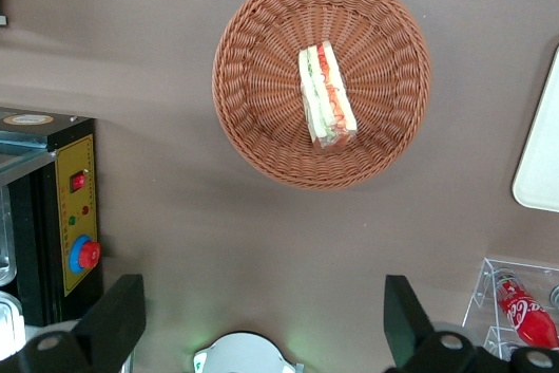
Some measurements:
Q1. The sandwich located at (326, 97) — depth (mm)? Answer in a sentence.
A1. From the viewpoint of this photo, the sandwich located at (326, 97) is 504 millimetres away.

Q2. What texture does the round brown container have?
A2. Woven

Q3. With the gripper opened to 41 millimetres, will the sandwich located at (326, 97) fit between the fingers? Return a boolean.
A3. False

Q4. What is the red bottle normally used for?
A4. Holding a drink

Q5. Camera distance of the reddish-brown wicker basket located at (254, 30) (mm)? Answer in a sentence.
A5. The image puts the reddish-brown wicker basket located at (254, 30) at a depth of 563 millimetres.

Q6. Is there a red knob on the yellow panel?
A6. Yes, there is a red knob on the yellow panel.

